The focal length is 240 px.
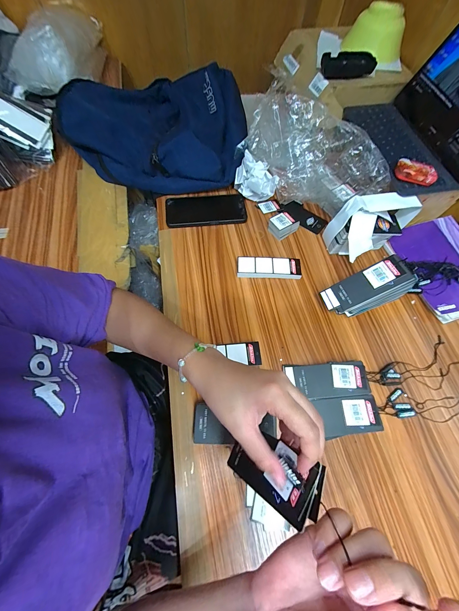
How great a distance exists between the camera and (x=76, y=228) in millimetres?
496

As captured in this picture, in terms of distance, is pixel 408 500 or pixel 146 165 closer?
pixel 408 500

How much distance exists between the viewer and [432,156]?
0.466 m

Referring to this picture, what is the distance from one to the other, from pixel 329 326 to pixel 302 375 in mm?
107

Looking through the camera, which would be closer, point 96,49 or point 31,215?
point 31,215

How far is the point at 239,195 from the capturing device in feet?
1.792

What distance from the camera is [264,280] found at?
465 mm

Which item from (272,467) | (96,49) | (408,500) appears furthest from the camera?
(96,49)

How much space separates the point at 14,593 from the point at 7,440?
94mm

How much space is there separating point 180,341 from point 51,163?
59.2 cm

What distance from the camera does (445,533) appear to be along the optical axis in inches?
12.15

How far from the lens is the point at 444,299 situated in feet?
1.452

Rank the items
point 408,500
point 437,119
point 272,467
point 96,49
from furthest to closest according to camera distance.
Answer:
point 96,49 > point 437,119 > point 408,500 > point 272,467

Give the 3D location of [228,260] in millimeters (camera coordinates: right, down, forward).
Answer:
(-2, -91, 480)

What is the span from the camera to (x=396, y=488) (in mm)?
325

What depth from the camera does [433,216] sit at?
0.507 metres

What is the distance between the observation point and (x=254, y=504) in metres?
0.312

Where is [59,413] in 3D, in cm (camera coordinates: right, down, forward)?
(-15.1, 9.7, 21.4)

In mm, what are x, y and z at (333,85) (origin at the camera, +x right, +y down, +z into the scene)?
(217, -459, 501)

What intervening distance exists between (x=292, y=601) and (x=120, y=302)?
323 millimetres

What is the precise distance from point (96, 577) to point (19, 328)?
8.76 inches

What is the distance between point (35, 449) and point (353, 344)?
1.417ft

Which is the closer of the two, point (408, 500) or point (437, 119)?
point (408, 500)
